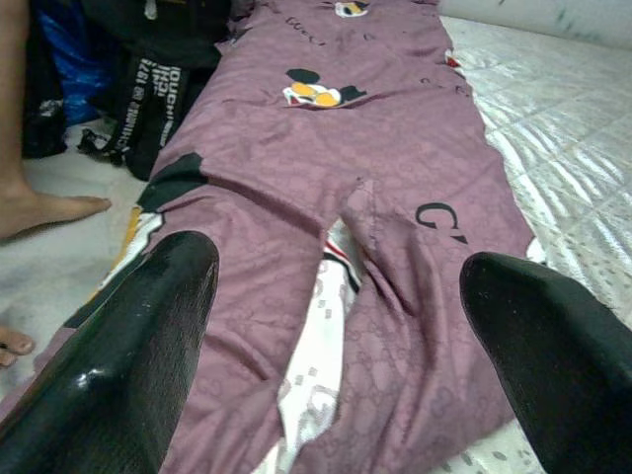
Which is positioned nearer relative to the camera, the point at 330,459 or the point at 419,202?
the point at 330,459

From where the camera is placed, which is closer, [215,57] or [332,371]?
[332,371]

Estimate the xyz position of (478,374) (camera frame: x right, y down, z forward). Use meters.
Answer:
(0.098, 0.086, 0.243)

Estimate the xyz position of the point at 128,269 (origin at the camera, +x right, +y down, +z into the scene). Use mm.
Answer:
(-161, 30, 340)

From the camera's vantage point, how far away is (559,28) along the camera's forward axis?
4.131 ft

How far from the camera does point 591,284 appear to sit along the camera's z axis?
1.350ft

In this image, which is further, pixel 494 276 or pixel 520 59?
pixel 520 59

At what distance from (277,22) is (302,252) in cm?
64.5

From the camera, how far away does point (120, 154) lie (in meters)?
1.05

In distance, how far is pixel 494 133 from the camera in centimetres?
64.6

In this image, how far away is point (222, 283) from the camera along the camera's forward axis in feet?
1.03

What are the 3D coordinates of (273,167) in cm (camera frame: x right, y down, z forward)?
(-5.0, -7.4, 44.8)

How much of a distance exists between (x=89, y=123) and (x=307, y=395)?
1.25 metres

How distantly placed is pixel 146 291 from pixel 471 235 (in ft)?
1.24

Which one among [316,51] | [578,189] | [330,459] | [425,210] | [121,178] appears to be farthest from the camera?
[121,178]

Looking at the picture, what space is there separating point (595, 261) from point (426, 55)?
55.0cm

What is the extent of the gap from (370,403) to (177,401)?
0.15 meters

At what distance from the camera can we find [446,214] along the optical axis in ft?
1.38

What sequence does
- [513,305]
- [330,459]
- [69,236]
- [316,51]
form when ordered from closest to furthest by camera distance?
[513,305] → [330,459] → [316,51] → [69,236]

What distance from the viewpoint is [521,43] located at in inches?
44.20

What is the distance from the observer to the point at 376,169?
0.48 m

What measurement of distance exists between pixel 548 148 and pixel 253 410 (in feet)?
2.08

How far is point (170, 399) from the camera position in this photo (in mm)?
73
